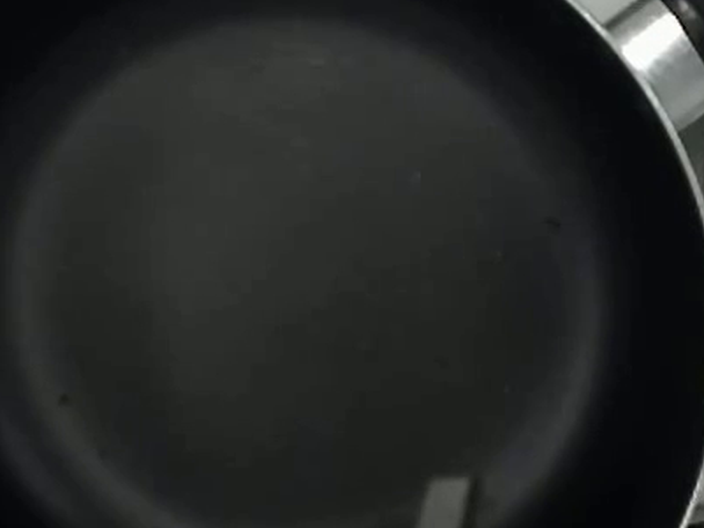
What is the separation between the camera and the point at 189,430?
0.462 m

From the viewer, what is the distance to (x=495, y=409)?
1.474 ft

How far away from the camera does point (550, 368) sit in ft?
1.457

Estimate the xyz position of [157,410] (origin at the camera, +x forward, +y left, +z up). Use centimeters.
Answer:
(46.2, 6.5, -5.1)

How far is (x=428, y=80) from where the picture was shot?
0.436 m

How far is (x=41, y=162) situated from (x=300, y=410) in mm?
116

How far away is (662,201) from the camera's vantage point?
0.362 m

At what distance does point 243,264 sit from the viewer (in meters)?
0.453

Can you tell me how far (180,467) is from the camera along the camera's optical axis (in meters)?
0.463

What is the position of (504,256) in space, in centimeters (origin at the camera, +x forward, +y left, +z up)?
(44.1, -5.2, 0.3)

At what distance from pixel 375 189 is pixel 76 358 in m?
0.117

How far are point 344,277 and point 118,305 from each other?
7.6 centimetres

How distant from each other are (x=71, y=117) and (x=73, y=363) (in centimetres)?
8.2

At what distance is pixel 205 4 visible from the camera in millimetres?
432

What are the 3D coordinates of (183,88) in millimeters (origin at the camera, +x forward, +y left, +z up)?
(446, 53, 56)

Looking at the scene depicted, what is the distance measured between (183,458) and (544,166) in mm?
161

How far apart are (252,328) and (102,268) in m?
0.052

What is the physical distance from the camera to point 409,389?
0.452m
